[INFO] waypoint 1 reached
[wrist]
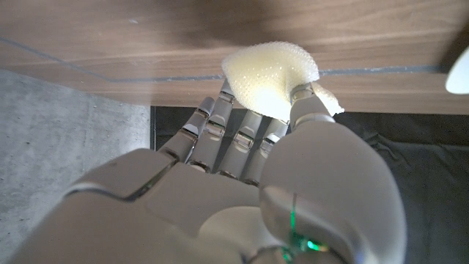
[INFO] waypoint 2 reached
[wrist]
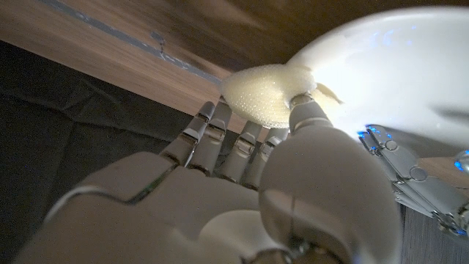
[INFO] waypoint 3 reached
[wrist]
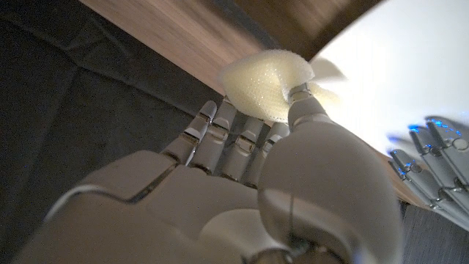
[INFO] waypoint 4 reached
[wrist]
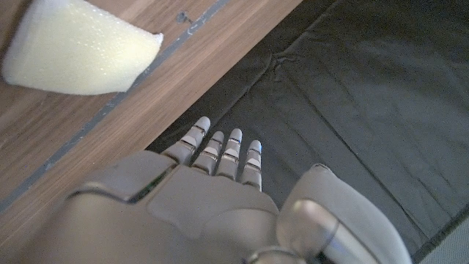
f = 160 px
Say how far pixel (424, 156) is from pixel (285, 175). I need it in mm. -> About 399 mm
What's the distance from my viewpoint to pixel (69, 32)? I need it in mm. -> About 104 mm
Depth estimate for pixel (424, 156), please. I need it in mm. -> About 462 mm
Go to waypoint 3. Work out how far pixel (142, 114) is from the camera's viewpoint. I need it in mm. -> About 335 mm
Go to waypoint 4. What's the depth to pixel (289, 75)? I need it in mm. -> About 441 mm
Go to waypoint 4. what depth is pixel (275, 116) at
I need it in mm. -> About 447 mm
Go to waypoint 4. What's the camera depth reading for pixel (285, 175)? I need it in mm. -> About 459 mm
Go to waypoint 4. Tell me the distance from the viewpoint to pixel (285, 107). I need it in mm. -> About 445 mm
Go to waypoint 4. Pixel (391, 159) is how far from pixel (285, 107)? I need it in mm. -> About 332 mm
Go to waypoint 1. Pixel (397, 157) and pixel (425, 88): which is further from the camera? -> Pixel (397, 157)
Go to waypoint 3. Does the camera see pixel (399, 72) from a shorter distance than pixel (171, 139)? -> Yes
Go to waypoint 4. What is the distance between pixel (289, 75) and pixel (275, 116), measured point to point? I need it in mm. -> About 108 mm
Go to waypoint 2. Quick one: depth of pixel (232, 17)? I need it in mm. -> About 84 mm
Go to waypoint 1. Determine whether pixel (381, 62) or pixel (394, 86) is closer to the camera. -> Pixel (381, 62)
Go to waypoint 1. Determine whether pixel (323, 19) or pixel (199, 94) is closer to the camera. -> Pixel (323, 19)
